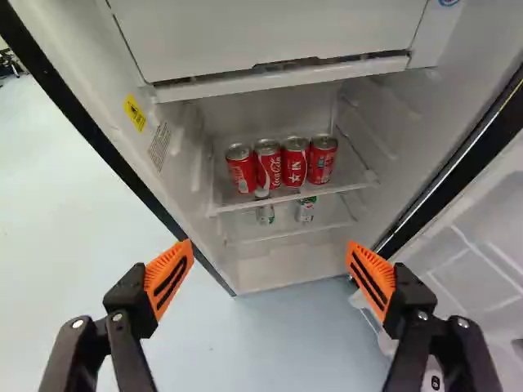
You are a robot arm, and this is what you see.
- If the pale can seen at (239,155) were pushed straight away from the red can seen at (324,144), which way would it move from the camera's view, right or left?
- left
- Which way would a fan aimed from the pale can seen at (239,155) at the red can seen at (324,144) push the air, left or right as seen by the camera?
- right
- If this image were displayed normally, would the fridge seen at (164,82) show up on the left or right half?
- left
- Which half, bottom or top, does the fridge seen at (164,82) occupy after the frame is given a three-quarter turn anticlockwise?
- top
